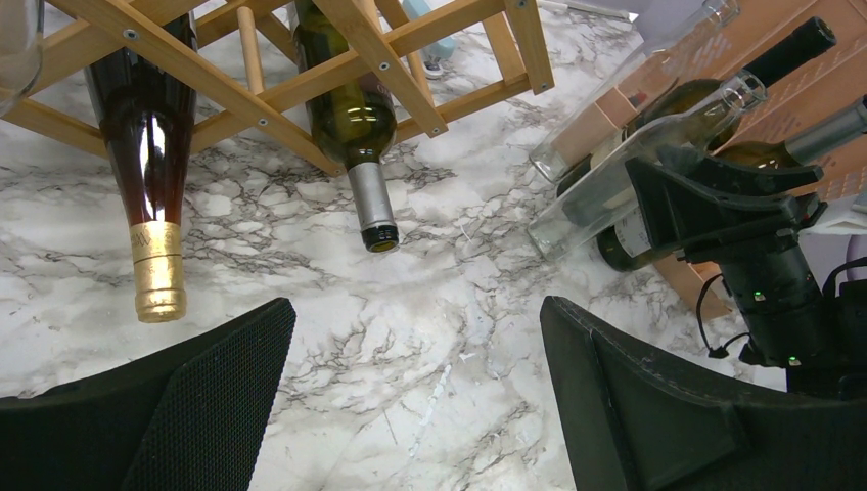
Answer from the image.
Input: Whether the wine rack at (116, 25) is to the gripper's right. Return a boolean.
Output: False
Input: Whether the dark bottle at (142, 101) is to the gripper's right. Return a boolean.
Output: False
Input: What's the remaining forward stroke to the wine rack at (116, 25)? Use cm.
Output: Looks like 16.5 centimeters.
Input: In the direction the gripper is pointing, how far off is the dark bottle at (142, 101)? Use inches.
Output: Approximately 7.4 inches.
